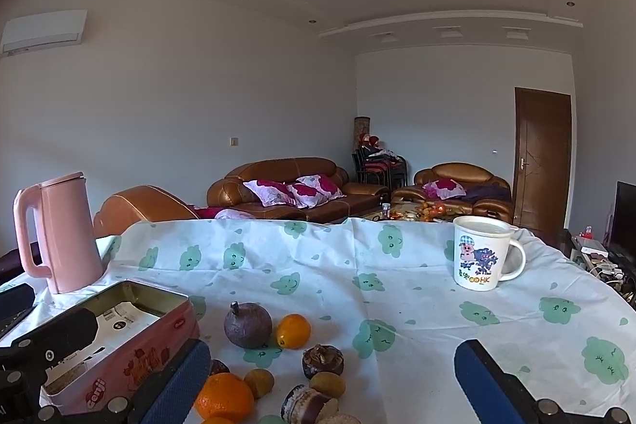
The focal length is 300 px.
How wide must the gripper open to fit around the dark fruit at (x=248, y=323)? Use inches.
~2.0 inches
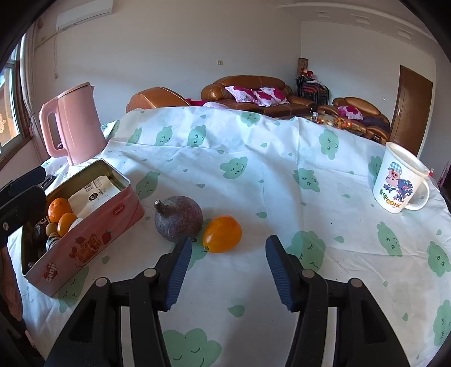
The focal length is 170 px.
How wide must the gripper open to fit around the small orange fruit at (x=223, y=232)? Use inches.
~1.4 inches
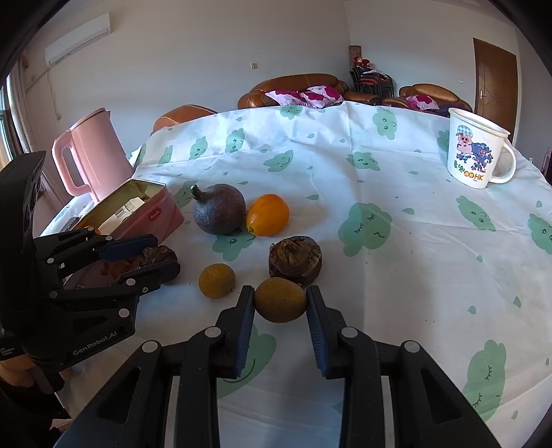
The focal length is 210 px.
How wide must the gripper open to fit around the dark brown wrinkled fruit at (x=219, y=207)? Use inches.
~1.9 inches
